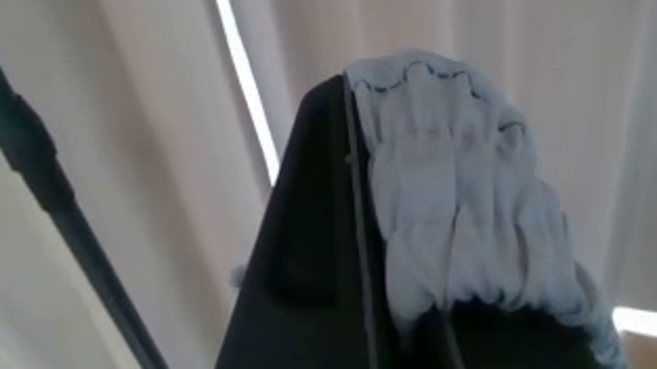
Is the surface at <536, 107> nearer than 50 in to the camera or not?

Yep

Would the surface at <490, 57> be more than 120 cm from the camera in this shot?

Nope

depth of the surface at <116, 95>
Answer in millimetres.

687 mm

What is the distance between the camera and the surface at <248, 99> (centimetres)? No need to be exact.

66 cm

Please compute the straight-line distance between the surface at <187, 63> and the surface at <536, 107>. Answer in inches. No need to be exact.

15 in

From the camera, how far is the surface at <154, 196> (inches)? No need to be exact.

31 in

